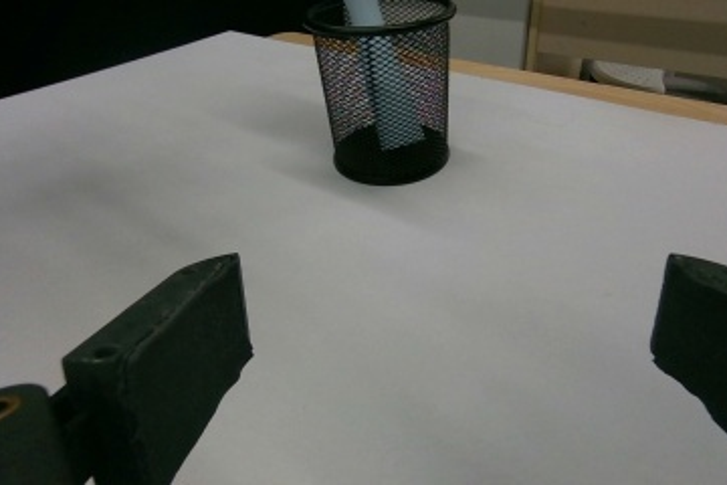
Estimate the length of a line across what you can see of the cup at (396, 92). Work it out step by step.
Actual size ≈ 7.6 cm
Endpoints: (324, 92), (447, 92)
Size in pixels = 447 − 324 = 123 px
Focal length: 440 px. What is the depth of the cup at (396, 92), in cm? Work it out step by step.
Depth = focal length × actual size ÷ size in pixels = 440 × 7.6 ÷ 123 = 27.2 cm
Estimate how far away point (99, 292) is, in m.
0.224
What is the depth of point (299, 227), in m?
0.259
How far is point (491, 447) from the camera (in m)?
0.154
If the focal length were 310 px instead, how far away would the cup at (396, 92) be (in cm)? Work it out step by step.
Depth = focal length × actual size ÷ size in pixels = 310 × 7.6 ÷ 123 = 19.2 cm
